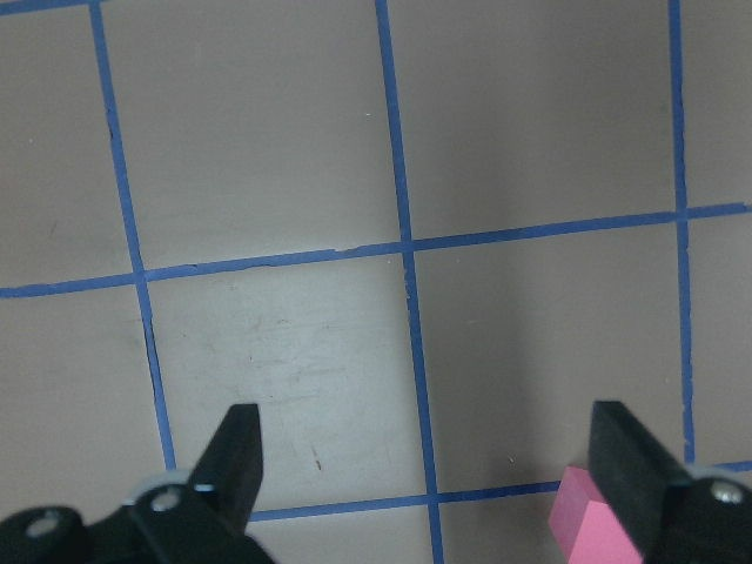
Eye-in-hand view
forward gap from the gripper tips along the gripper's axis to the pink cube at (591,537)	24.7 cm
tool-frame up/down offset to the pink cube at (591,537)	Down by 22.5 cm
